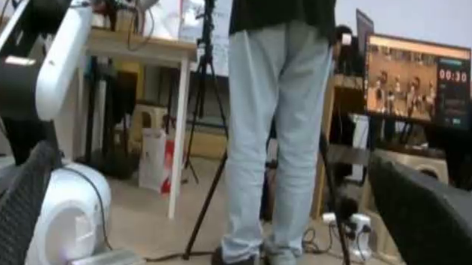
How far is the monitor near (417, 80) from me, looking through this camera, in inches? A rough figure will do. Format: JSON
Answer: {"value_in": 73}
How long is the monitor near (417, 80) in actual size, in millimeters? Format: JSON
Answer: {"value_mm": 561}
